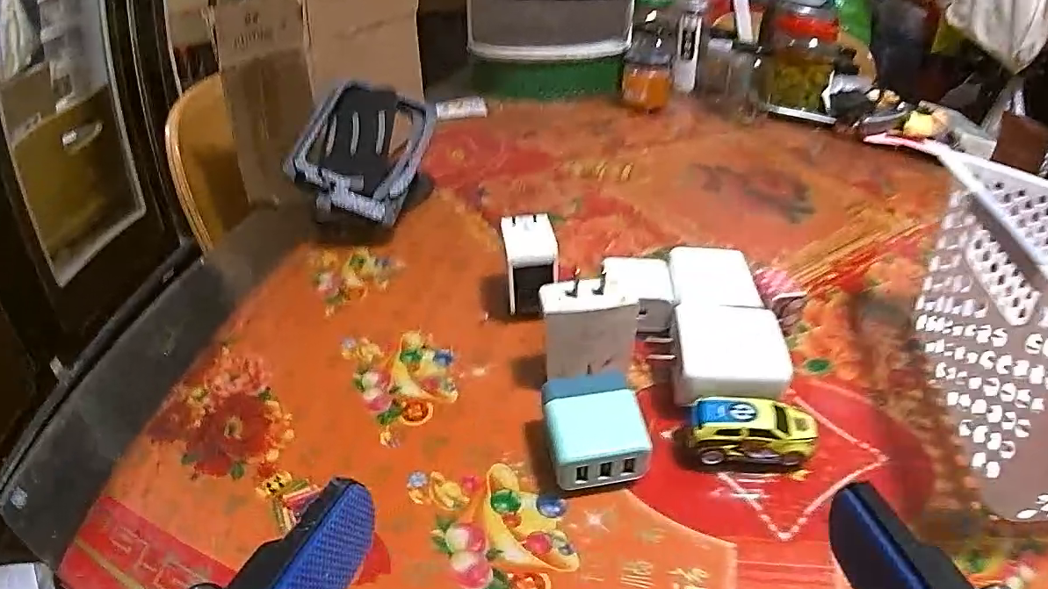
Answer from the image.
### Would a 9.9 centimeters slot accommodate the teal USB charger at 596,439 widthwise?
yes

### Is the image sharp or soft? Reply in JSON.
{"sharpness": "soft"}

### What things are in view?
There are several plug-in chargers, a toy car, a grey and black stand, a white basket, jars, cardboard and a chair on or around a table with a floral cover.

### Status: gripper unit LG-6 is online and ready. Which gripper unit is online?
The gripper unit online is LG-6.

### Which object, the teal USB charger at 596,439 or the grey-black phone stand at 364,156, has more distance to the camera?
the grey-black phone stand

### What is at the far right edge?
It is a white plastic basket with holes in it.

